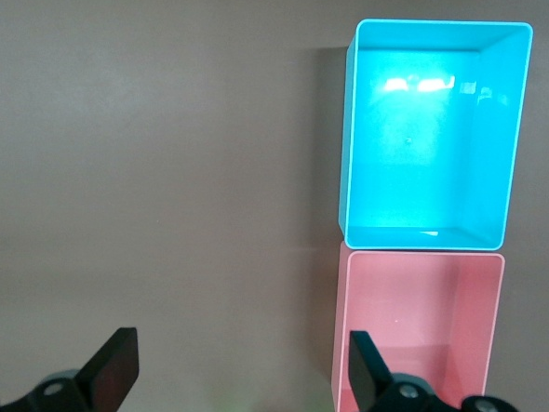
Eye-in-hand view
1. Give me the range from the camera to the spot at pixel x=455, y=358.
It's roughly 66.3 cm from the lens.
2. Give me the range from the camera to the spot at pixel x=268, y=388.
It's roughly 68.9 cm from the lens.
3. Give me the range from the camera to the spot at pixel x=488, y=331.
It's roughly 57.9 cm from the lens.
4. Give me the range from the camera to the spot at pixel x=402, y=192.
It's roughly 62.6 cm from the lens.
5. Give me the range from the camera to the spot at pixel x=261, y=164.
It's roughly 61.3 cm from the lens.
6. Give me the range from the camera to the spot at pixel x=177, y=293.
It's roughly 65.1 cm from the lens.
